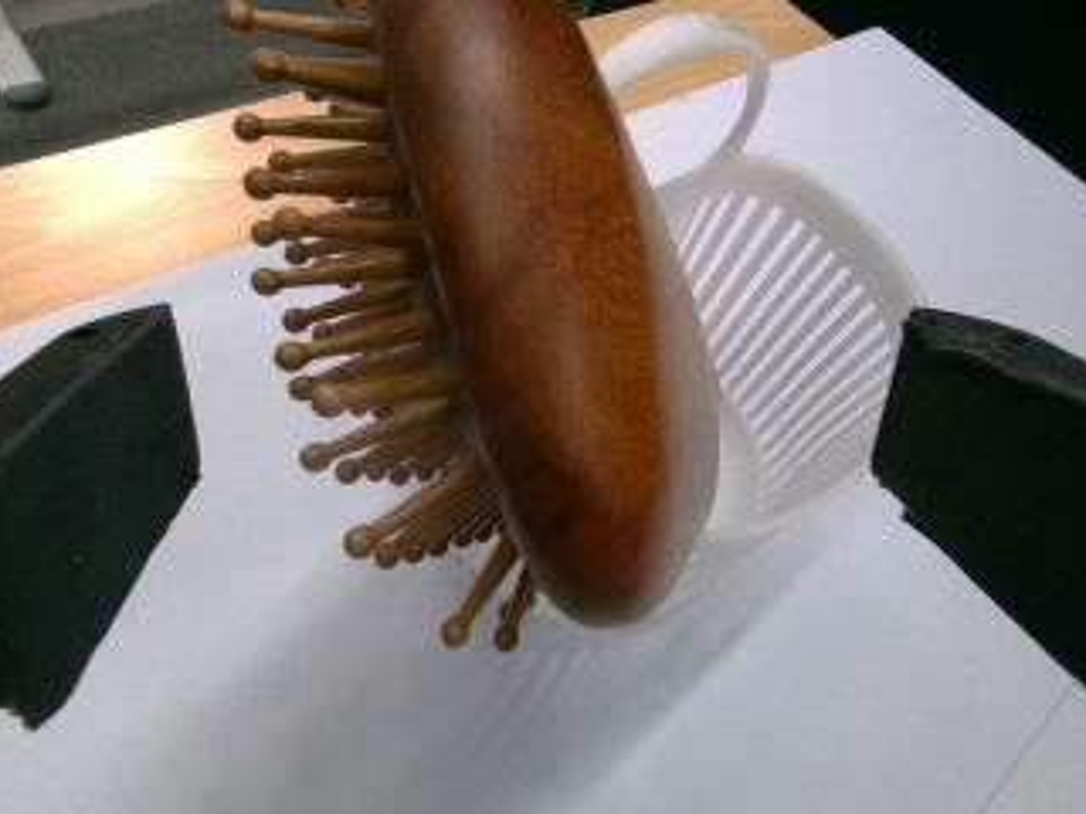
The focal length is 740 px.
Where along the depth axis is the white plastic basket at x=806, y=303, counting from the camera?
around 9.2 in
